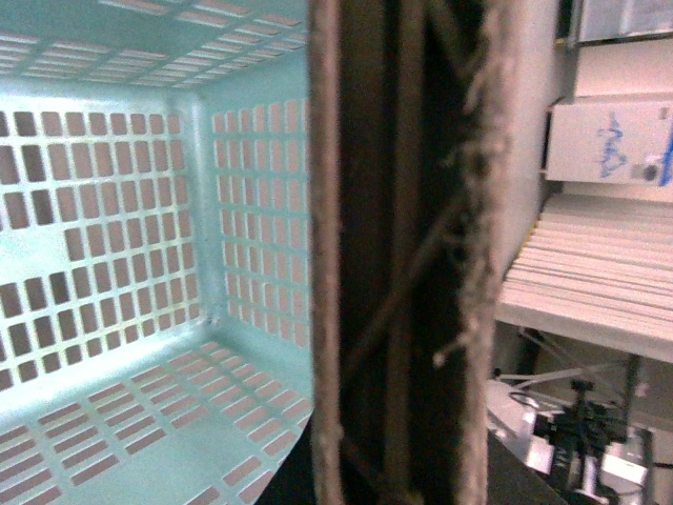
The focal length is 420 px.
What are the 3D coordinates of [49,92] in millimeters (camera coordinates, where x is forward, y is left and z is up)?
(248, 171, 99)

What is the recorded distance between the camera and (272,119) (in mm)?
266

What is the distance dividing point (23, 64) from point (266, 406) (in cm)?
24.5

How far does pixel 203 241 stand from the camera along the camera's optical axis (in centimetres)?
34.2

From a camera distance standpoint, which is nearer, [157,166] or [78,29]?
[78,29]

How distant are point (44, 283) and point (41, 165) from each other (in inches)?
2.97

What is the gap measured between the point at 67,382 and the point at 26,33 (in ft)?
0.73

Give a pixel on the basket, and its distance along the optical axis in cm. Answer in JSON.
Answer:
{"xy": [106, 210], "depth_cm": 29.0}

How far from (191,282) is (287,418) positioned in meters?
0.14

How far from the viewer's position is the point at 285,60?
0.24 metres

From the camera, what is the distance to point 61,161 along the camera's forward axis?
26.3cm

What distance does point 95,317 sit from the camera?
299 millimetres

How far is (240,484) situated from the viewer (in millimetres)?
236

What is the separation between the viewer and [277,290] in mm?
309

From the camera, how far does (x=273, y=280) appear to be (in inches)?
12.17

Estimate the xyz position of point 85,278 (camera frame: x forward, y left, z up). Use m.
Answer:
(0.289, 0.174, -0.014)

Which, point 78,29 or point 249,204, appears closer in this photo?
point 78,29
